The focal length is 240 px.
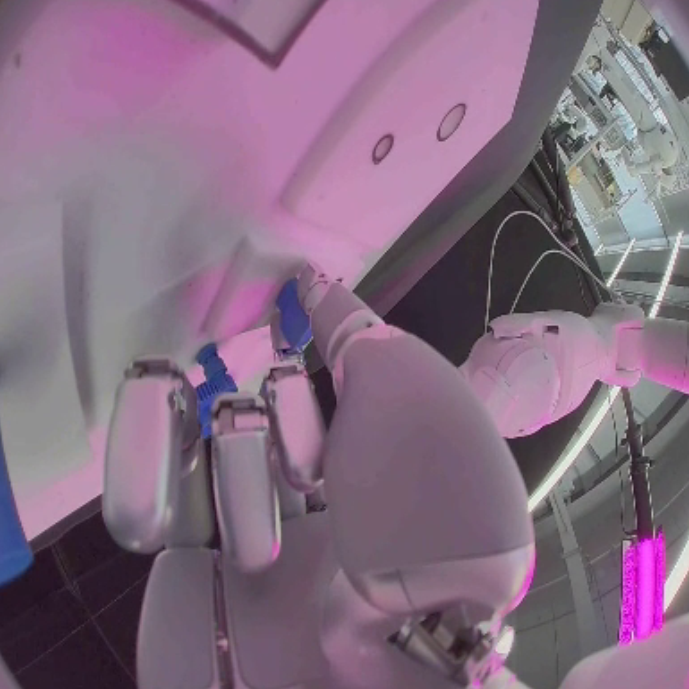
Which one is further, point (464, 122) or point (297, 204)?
point (464, 122)

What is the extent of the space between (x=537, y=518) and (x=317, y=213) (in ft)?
11.749

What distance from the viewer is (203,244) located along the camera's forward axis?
0.076m

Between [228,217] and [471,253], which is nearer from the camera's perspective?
[228,217]

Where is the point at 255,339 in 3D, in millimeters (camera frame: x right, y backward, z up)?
(-67, -173, 4)

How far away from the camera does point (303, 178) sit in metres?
0.084

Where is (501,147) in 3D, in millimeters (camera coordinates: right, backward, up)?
(173, -204, 179)

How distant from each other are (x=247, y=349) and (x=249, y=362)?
0.98 inches

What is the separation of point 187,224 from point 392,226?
14.9cm

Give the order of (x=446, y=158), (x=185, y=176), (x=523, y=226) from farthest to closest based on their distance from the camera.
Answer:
(x=523, y=226)
(x=446, y=158)
(x=185, y=176)

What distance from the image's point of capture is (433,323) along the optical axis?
659 millimetres

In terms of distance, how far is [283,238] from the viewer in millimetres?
106

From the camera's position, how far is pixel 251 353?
188mm

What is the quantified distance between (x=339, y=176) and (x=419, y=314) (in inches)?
24.05

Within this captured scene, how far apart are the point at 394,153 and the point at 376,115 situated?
0.095ft

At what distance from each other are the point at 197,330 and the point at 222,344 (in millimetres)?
32

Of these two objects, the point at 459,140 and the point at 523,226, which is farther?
the point at 523,226

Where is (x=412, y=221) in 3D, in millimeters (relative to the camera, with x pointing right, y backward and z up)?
(61, -206, 91)

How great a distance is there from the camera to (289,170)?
3.18 inches

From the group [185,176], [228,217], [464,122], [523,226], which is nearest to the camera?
[185,176]

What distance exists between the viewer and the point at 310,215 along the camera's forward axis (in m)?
0.100

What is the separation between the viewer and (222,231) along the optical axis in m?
0.080

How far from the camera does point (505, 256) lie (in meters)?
0.574
